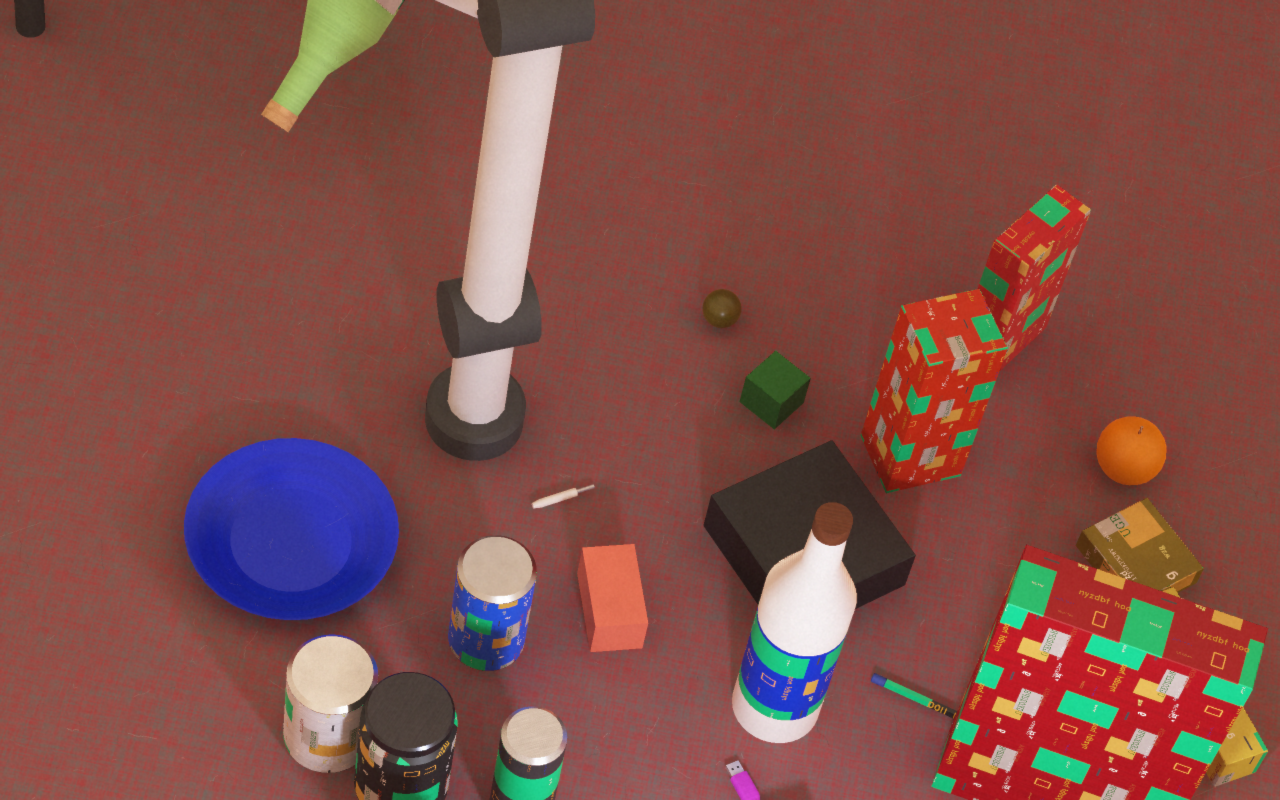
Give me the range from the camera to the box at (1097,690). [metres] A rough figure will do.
2.5 meters.
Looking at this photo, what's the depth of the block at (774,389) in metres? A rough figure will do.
2.9 meters.
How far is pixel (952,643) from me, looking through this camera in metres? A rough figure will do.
2.8 meters.
